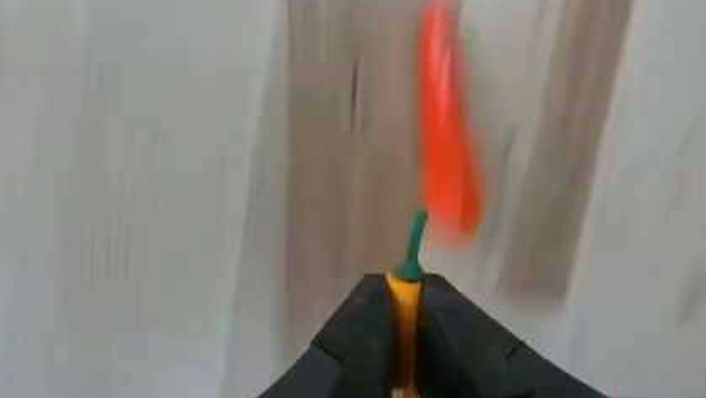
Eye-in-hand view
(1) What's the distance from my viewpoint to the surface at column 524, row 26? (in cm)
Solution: 13.5 cm.
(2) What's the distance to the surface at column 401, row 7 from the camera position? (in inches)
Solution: 5.2 in.
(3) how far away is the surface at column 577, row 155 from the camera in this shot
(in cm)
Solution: 14.0 cm.
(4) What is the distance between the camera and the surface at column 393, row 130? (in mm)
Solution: 135 mm.
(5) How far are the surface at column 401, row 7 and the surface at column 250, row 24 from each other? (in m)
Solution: 0.036 m.
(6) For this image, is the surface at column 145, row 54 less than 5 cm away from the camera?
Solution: Nope.
